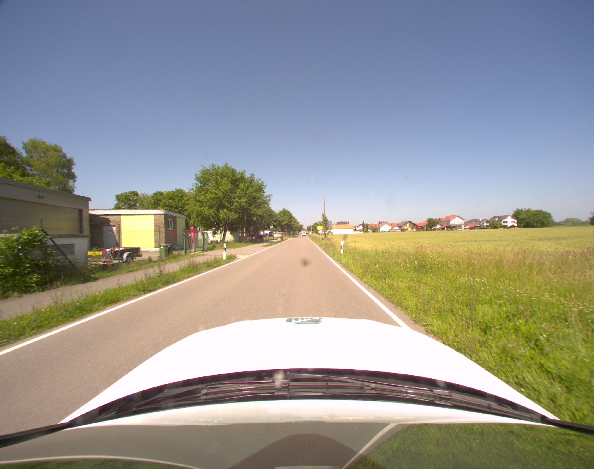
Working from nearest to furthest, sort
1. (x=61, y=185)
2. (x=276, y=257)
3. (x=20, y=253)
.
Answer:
(x=20, y=253)
(x=276, y=257)
(x=61, y=185)

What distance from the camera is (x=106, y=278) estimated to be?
27.9 ft

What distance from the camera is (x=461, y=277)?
621 centimetres

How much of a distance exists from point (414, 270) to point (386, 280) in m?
2.14

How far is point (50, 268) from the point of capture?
22.7 ft

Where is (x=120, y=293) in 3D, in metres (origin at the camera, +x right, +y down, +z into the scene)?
(-4.55, 1.51, 5.60)

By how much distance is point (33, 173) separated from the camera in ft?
120

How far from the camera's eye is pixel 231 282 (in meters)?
7.22

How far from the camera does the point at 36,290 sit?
6.37 m

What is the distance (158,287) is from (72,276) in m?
3.76

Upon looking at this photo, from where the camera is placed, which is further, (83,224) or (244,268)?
(83,224)

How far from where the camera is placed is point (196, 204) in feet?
129

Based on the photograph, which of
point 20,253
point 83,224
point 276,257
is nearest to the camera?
point 20,253

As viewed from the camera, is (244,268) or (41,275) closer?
(41,275)

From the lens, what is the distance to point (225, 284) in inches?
270

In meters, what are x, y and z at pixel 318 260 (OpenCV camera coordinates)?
(1.01, 1.56, 12.85)

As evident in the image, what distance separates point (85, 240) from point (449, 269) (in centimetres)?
1337

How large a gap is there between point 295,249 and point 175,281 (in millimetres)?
14618

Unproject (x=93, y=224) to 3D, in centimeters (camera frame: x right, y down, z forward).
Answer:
(-1819, -76, 1947)

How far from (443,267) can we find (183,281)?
8604 millimetres

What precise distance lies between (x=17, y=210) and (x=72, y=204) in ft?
13.8

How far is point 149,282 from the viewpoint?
647 centimetres

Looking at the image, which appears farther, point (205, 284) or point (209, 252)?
point (209, 252)
